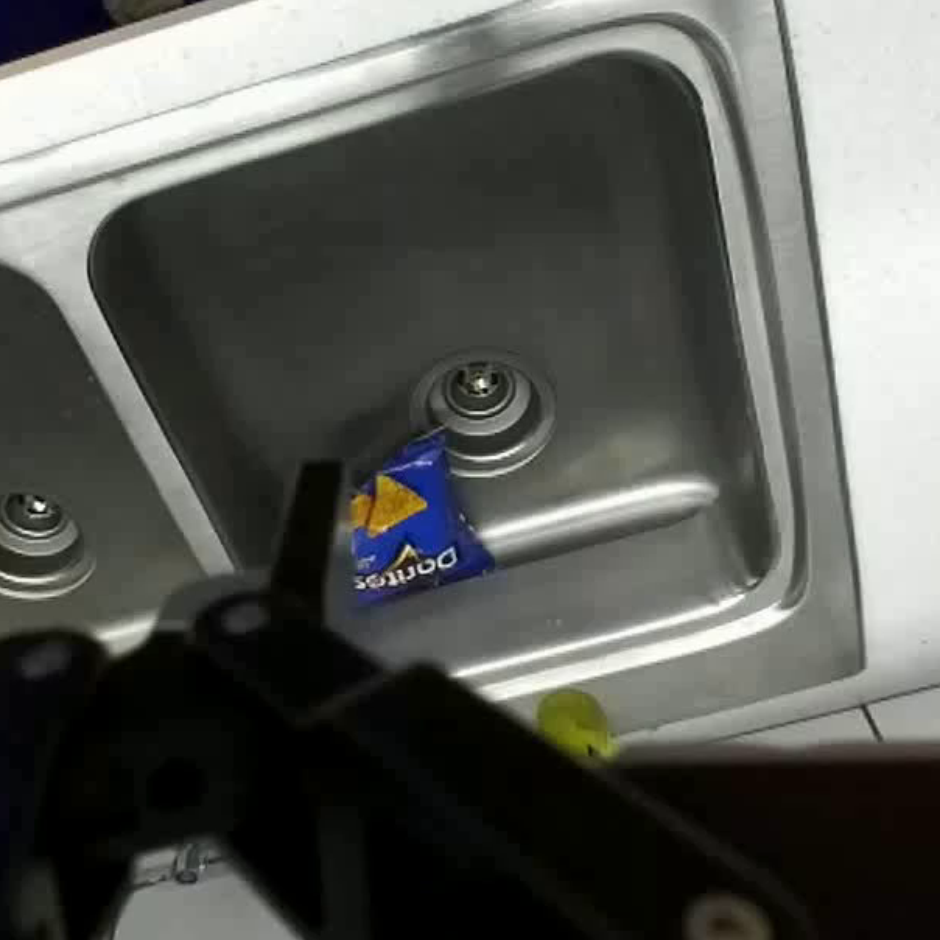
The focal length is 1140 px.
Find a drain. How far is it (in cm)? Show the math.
Pixel: (484, 400)
Endpoints: (447, 441), (535, 370)
Size in the image = √((535 − 447)² + (441 − 370)²) = 113 px
True size ≈ 8.5 cm
Distance = focal length × true size / size in the image = 1140 × 8.5 / 113 = 85.8 cm
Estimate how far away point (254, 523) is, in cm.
83.2
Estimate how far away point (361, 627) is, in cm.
85.9
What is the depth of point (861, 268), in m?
0.655
